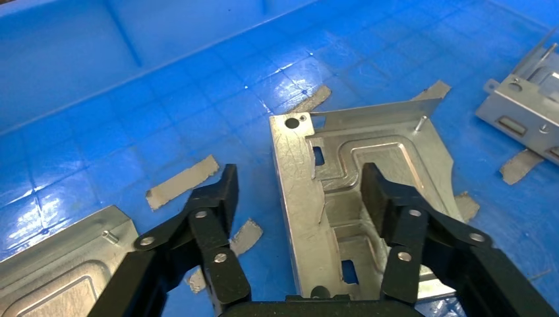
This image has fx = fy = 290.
Given the surface at 445,67 and the surface at 255,156, return the one farther from the camera.
Answer: surface at 445,67
please estimate depth for the surface at 219,148
I need it in inches. Number only.
Answer: 12.0
For this photo, is the surface at 113,223 or the surface at 213,88 closer to the camera?
Answer: surface at 113,223
Next: the surface at 267,270 or the surface at 97,160, which is closer to the camera?
Answer: surface at 267,270
